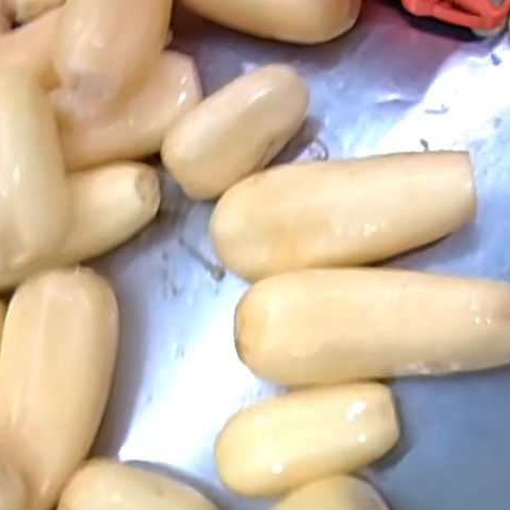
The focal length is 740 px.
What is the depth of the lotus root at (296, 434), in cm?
48.6
